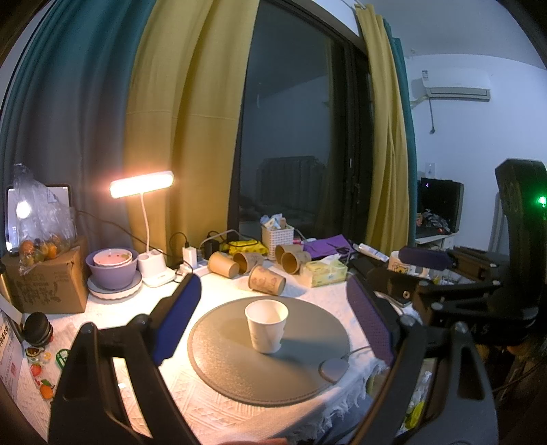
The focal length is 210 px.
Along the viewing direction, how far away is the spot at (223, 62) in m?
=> 0.512 m
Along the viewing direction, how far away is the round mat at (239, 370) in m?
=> 0.279 m
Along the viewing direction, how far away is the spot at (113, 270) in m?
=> 0.394 m
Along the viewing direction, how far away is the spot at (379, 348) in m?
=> 0.071 m
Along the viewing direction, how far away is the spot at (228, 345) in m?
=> 0.335 m
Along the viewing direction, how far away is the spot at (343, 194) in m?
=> 1.295 m
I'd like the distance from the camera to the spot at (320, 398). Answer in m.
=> 0.222 m
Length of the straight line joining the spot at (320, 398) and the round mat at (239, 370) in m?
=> 0.138 m
